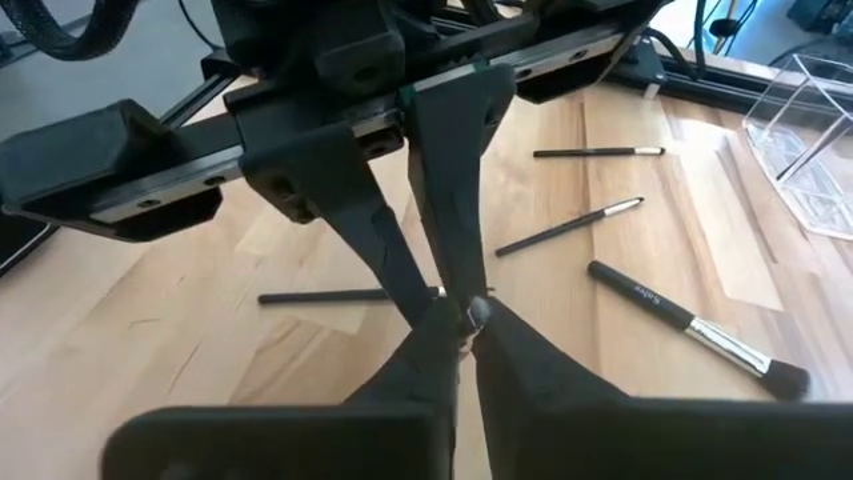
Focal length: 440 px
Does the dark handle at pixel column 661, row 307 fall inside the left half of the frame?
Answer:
no
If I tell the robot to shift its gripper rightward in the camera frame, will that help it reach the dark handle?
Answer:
yes
